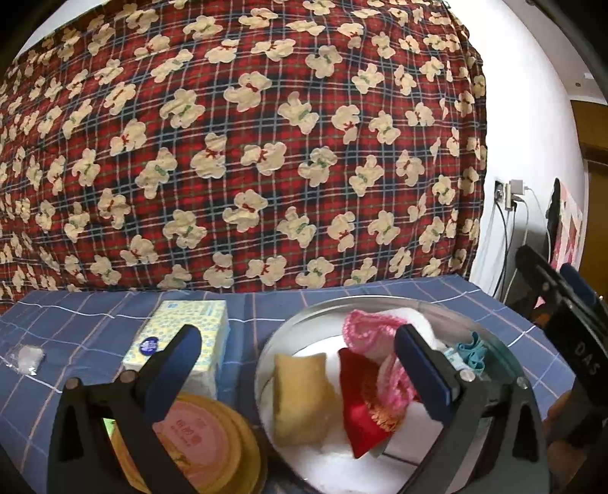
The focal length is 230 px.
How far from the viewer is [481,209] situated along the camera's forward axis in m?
0.48

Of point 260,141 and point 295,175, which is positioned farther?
point 295,175

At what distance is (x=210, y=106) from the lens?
29.5cm

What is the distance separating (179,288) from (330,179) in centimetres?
35.3

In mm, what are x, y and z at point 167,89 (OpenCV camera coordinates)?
(-216, -284, 263)

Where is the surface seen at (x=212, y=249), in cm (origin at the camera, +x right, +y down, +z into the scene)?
(-14.9, -1.9, 39.2)

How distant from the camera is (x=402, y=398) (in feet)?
0.36

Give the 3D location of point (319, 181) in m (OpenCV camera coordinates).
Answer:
(0.039, -0.141, 0.401)

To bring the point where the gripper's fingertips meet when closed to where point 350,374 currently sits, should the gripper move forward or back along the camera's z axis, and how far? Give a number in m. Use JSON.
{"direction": "forward", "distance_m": 0.020}

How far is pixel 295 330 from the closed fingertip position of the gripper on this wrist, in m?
0.12

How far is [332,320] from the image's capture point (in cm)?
28.3

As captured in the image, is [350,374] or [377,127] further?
[377,127]

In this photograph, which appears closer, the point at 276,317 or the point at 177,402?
the point at 177,402

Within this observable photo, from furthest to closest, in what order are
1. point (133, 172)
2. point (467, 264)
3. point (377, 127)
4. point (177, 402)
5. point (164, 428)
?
1. point (467, 264)
2. point (377, 127)
3. point (133, 172)
4. point (177, 402)
5. point (164, 428)

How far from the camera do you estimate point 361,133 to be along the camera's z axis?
1.274ft

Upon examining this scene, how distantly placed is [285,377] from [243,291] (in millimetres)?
310

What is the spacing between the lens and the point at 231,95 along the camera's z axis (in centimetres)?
29.6

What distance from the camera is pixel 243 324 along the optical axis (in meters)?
0.33

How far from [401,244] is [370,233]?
84 mm

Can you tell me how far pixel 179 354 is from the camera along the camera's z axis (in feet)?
0.28

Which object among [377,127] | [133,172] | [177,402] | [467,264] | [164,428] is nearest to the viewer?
[164,428]

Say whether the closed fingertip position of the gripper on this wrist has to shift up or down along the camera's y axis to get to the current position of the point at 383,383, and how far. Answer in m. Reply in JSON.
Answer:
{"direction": "down", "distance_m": 0.040}

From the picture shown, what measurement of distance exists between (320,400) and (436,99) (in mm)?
604

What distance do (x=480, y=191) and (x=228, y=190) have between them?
0.61 m

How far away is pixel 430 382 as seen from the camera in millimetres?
69

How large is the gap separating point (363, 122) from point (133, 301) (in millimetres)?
553

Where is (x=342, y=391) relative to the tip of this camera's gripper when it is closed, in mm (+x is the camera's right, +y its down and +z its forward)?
(32, 58, 13)
